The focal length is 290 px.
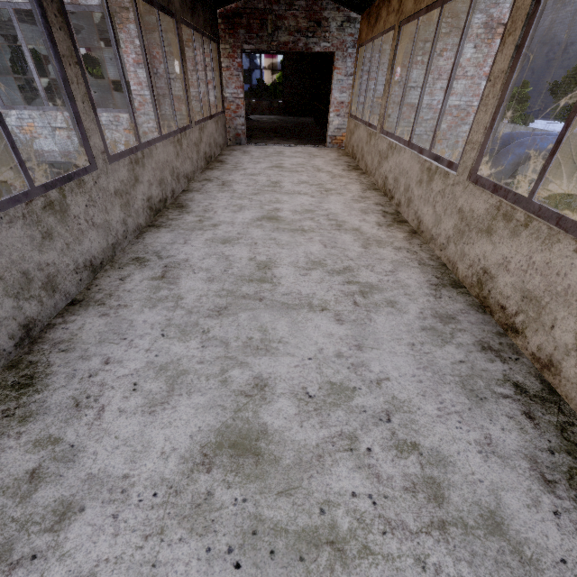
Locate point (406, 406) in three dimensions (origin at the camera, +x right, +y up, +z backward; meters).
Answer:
(0.68, -0.68, -1.66)

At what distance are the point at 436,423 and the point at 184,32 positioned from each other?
955 centimetres

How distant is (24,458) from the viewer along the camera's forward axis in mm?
1376

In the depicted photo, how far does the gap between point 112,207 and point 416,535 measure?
3393mm

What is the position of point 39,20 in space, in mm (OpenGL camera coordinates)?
(-1752, 1885, -2027)

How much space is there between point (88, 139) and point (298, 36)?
23.1 feet

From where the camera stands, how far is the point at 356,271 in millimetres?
2855

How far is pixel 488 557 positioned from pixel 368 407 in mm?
719

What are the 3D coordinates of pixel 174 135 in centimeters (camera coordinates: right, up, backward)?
(-177, 236, -446)

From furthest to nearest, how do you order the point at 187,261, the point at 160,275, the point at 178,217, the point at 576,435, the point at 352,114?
the point at 352,114, the point at 178,217, the point at 187,261, the point at 160,275, the point at 576,435

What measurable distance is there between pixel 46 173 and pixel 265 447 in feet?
78.6

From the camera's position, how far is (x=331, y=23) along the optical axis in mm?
7000

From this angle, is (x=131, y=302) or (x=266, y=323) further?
(x=131, y=302)

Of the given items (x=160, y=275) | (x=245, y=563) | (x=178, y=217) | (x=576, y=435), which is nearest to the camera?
(x=245, y=563)

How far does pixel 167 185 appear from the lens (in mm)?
4219

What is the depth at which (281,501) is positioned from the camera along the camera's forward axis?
1263 mm

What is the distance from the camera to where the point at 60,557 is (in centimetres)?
110

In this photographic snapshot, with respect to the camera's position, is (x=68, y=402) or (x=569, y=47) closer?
(x=68, y=402)

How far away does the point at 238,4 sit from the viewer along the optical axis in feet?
22.3

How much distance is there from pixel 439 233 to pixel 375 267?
2.92ft

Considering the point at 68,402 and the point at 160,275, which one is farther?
the point at 160,275

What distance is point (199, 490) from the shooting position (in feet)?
4.22

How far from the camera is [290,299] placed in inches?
96.6
